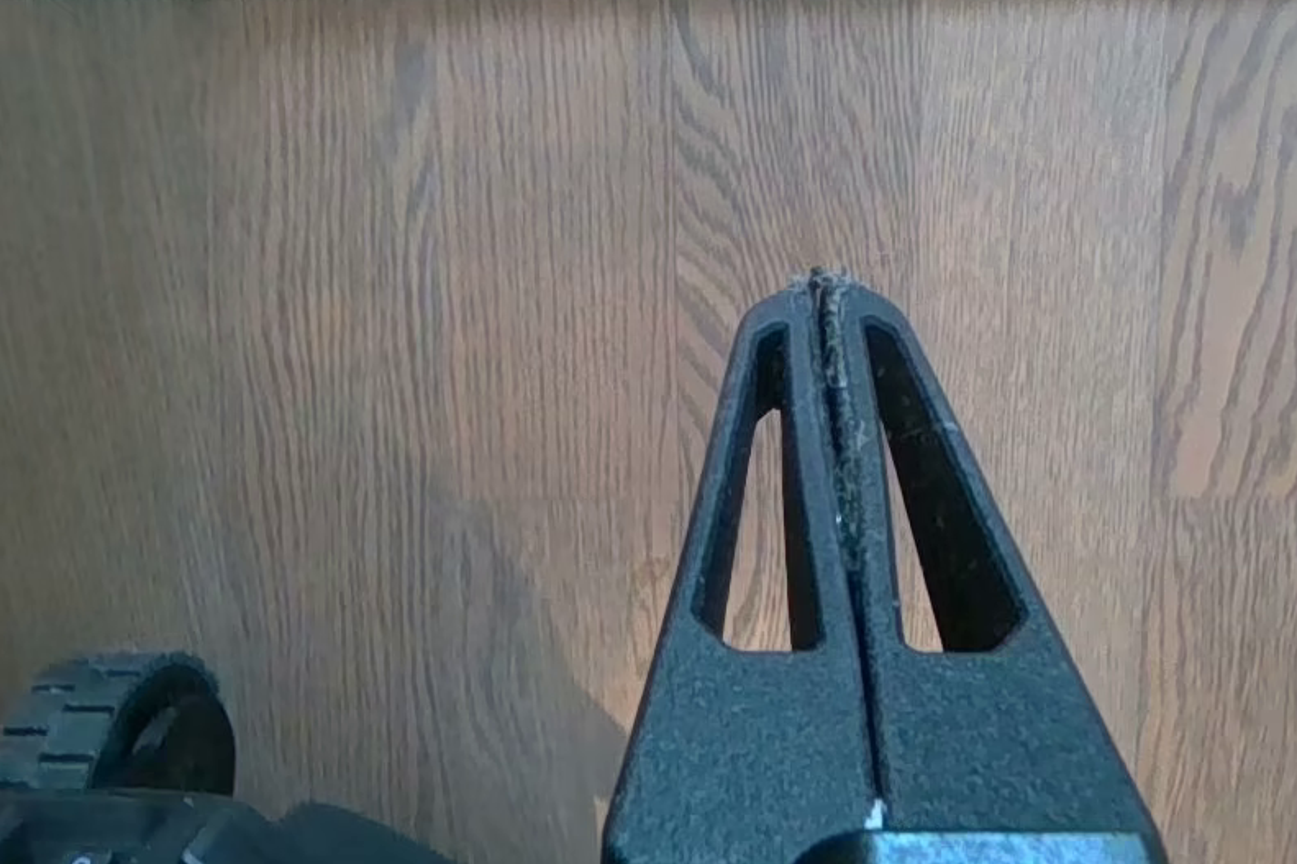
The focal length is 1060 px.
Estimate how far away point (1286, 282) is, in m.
0.536
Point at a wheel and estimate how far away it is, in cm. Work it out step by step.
Location: (115, 722)
Opposite edges: (8, 719), (230, 725)
Size in the image = √((230 - 8)² + (725 - 719)²) = 222 px
Physical size ≈ 10.2 cm
Distance = focal length · physical size / size in the image = 1060 · 10.2 / 222 = 48.7 cm
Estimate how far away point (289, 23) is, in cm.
53.9
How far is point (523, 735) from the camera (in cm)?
58.5
